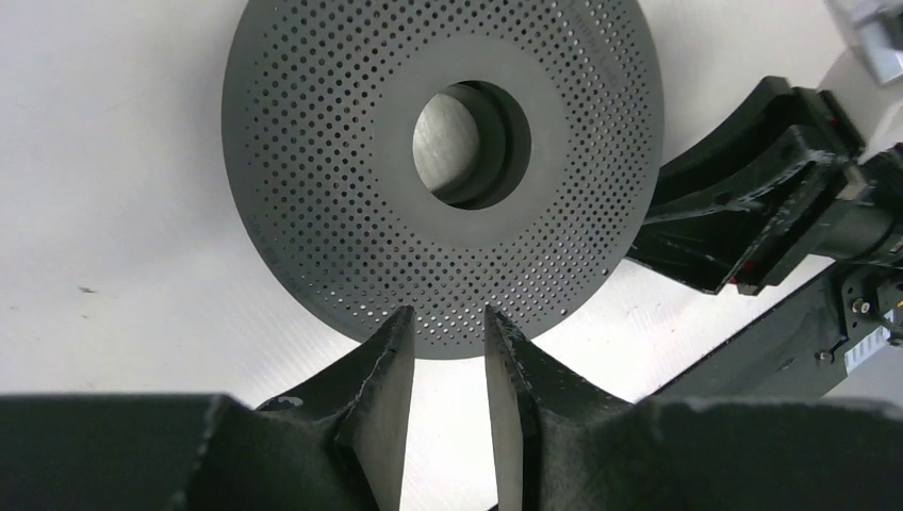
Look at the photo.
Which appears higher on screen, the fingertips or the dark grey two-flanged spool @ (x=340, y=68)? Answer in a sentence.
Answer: The dark grey two-flanged spool @ (x=340, y=68) is higher in the image.
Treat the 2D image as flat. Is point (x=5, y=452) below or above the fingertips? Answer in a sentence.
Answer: In the 2D image, point (x=5, y=452) is below the fingertips.
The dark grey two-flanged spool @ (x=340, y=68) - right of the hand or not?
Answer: Nope
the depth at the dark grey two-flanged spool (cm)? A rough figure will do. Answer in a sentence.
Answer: The dark grey two-flanged spool is at a depth of 17cm.
